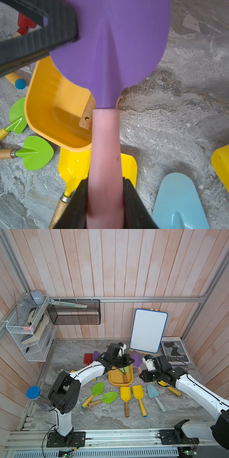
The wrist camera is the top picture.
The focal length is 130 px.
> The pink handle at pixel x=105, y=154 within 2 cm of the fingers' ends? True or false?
False.
